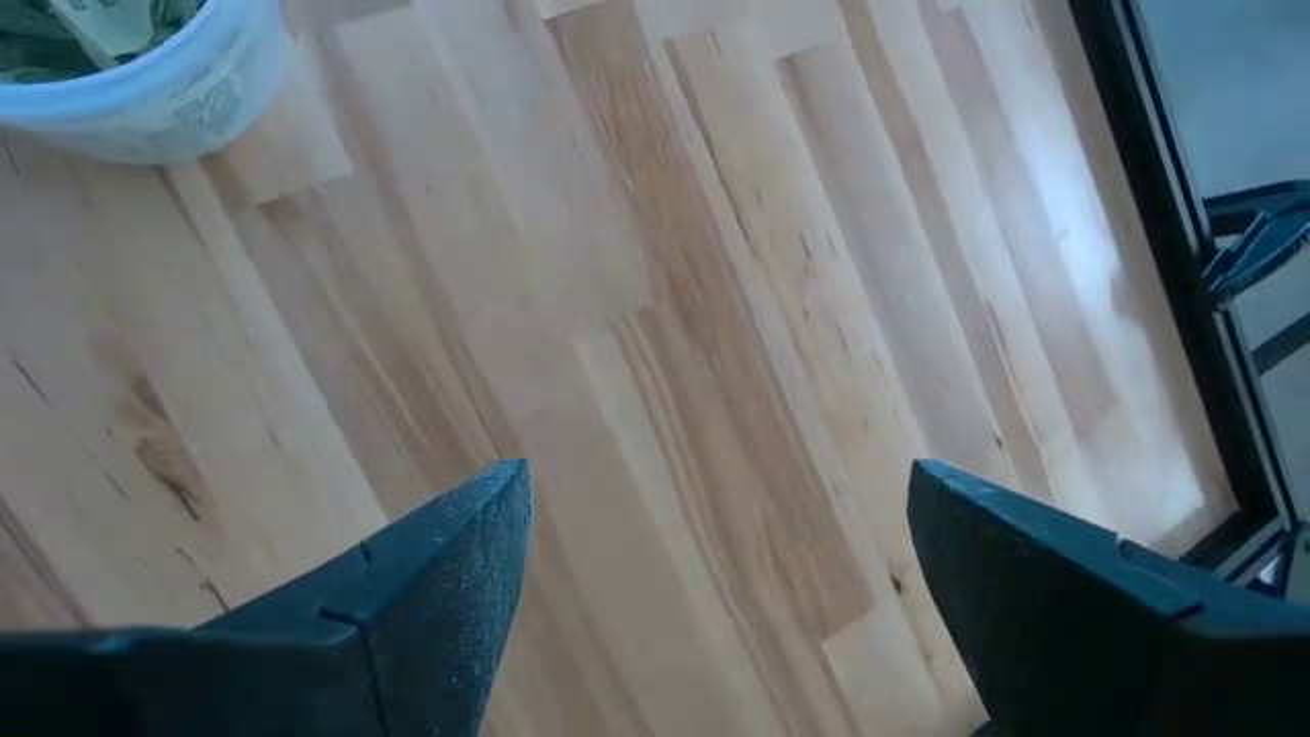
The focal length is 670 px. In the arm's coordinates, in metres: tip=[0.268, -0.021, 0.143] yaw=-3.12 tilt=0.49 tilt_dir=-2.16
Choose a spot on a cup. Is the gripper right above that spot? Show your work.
Cup: pixel (144, 72)
Going straight down, the gripper lands at: (574, 431)
Offset right in the picture ≈ -0.110 m
Offset up in the picture ≈ 0.084 m
Picture right, in the arm's axes = (cos(yaw), sin(yaw)) = (cos(-3.12), sin(-3.12)) = (-1.000, -0.022)
Picture up, in the arm's axes = (-sin(yaw), cos(yaw)) = (0.022, -1.000)
Move = offset right * picture right + offset up * picture up = -0.110 * (-1.000, -0.022) + 0.084 * (0.022, -1.000) = (0.112, -0.082) m
Target = tip + move = (0.268, -0.021) + (0.112, -0.082) = (0.380, -0.103) m
Distance to move = sqrt(0.112^2 + (-0.082)^2) = 0.139 m
Lined up (within 0.02 m)? 0.139 >= 0.02, so no
